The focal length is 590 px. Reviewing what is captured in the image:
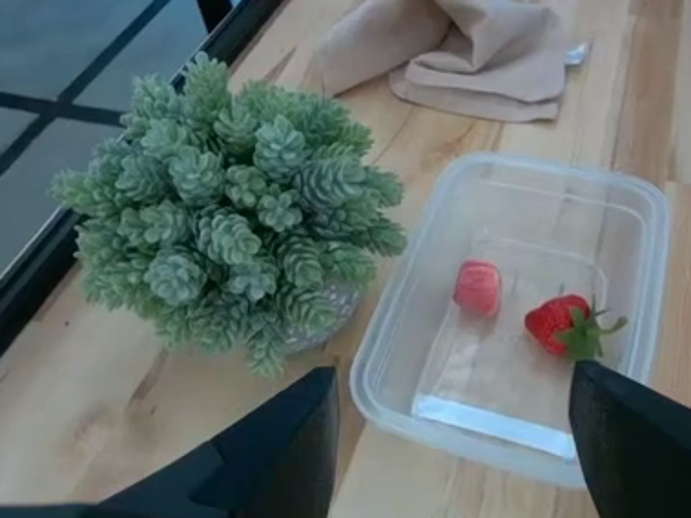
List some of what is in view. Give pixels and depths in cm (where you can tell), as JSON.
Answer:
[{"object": "clear tupperware", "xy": [527, 316]}, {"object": "red strawberry", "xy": [562, 325], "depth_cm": 28.6}]

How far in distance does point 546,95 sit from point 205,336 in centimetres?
30.9

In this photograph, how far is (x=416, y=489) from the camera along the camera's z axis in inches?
10.85

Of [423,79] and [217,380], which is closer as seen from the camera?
[217,380]

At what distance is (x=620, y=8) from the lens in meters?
0.497

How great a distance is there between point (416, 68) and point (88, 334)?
0.294 meters

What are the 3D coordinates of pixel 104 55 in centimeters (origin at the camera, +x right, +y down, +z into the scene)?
(-90.7, -76.9, 235.5)

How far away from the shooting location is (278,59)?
0.524 meters

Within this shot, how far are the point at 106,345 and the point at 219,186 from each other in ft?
0.559

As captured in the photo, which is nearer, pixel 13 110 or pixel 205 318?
pixel 205 318

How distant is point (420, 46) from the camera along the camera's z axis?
46.6 cm

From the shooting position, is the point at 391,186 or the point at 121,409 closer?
the point at 391,186

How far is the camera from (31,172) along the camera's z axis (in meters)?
1.969

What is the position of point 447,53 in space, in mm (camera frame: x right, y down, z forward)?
(78, -155, 450)

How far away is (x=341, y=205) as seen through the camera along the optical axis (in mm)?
258

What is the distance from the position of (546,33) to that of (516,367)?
0.968 feet

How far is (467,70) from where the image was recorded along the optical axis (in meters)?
0.436

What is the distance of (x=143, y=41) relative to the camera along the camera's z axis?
238.2 cm
